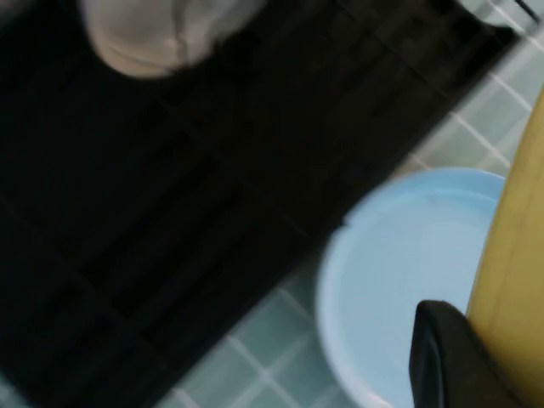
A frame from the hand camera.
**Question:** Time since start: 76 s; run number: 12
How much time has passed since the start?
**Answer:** 76 s

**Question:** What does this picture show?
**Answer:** A blurry view of a tiled surface with a large black tray or rack, a round light blue dish, a whitish object at the top and a yellow object at the right edge.

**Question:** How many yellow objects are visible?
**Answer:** One

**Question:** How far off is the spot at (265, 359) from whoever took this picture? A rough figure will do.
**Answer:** 38 centimeters

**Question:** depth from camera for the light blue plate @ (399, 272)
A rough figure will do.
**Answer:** 39 centimeters

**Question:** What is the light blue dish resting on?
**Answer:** A tiled surface

